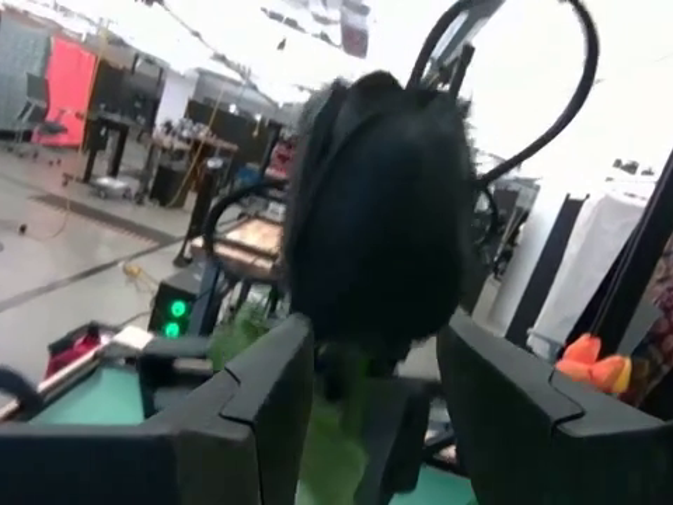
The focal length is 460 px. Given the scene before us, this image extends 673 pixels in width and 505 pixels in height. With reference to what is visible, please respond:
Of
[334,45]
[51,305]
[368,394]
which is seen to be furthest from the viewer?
[334,45]

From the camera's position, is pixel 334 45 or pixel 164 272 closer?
pixel 164 272

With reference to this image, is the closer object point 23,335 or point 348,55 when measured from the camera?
point 23,335

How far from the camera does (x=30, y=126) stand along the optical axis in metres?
5.250

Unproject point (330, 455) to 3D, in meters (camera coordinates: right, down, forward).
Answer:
(-0.002, 0.072, 0.161)

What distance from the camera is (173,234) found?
15.758ft

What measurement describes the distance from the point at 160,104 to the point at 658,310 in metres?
5.111

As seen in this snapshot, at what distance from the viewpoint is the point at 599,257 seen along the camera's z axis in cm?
322.3

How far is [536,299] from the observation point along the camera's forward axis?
413.1 cm

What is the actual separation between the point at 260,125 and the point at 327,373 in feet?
17.321

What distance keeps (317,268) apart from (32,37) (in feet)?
21.086

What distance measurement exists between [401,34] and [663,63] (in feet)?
7.753

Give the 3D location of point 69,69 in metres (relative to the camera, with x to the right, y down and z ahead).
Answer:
(-3.045, -2.084, 5.168)

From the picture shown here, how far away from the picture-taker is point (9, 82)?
5.079 meters

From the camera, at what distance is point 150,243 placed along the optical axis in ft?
14.378

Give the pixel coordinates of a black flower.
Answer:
(377, 211)

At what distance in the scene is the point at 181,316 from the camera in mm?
2154

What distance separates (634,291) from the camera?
2.148 feet
